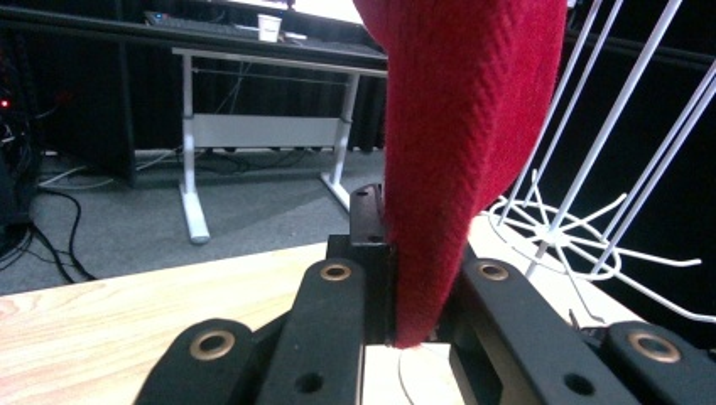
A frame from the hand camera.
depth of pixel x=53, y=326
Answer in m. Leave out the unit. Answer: 0.358
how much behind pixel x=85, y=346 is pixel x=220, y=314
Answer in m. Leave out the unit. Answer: 0.065
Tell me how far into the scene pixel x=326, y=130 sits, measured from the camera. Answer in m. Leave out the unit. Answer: 1.945
